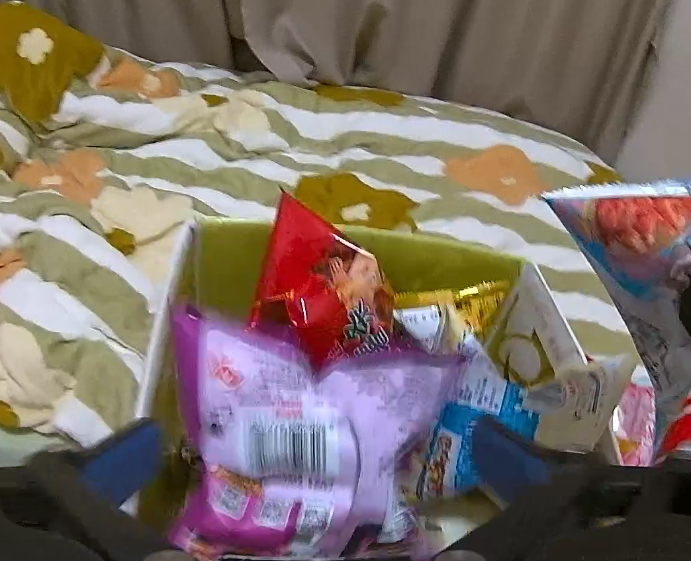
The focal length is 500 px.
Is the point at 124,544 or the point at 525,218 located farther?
the point at 525,218

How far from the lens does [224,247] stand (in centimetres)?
30.9

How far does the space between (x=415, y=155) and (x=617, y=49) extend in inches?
33.43

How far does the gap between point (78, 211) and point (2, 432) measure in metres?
0.34

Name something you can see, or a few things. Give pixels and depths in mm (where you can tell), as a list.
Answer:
- purple snack bag [296,432]
- green-lined box [457,259]: 345 mm

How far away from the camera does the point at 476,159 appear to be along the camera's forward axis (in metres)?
1.04

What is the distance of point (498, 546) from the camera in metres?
0.06

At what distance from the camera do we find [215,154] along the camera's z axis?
891 millimetres

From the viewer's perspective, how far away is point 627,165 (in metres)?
1.38

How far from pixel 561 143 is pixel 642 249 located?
1336 mm

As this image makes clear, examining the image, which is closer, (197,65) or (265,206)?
(265,206)

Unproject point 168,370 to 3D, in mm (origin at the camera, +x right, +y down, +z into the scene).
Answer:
(-89, 45, 236)

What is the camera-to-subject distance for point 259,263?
32.1cm

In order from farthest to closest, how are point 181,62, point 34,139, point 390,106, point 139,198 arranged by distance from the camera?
point 181,62 > point 390,106 > point 34,139 > point 139,198

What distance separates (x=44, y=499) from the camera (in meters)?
0.07

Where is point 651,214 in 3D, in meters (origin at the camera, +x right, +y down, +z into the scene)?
(0.094, -0.021, 0.131)

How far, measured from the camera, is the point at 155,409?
21.3 cm

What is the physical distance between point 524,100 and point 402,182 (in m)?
0.70
